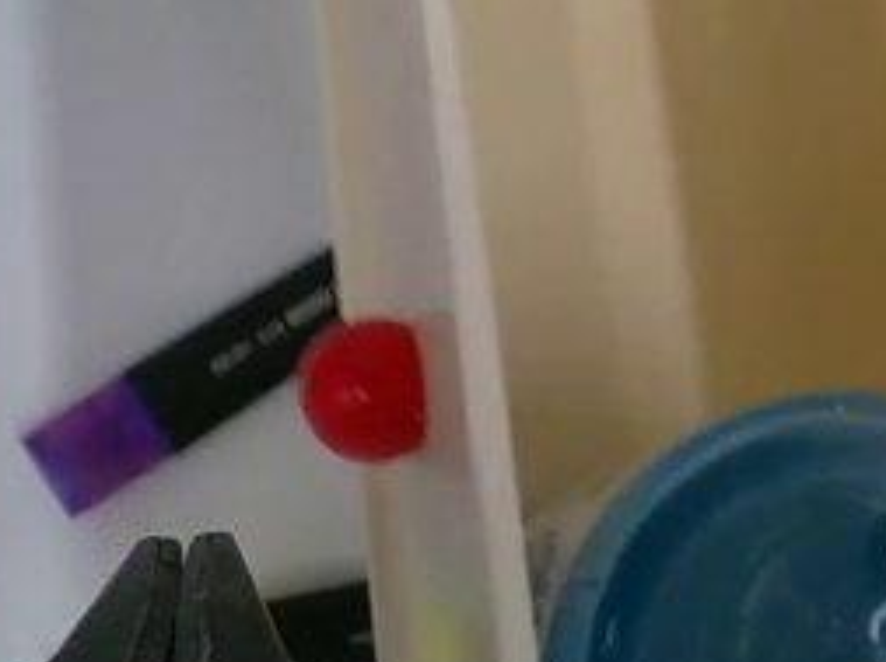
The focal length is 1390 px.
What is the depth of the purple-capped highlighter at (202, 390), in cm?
36.9
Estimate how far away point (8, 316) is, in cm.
38.0
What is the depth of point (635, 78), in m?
0.223
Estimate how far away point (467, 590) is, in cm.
15.6
